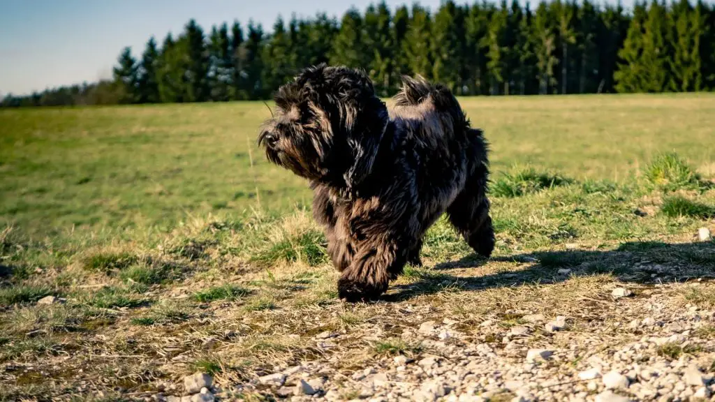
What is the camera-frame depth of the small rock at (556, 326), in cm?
385.9
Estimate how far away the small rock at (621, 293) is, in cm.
452.3
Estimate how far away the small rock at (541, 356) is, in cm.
339.6
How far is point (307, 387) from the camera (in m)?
3.223
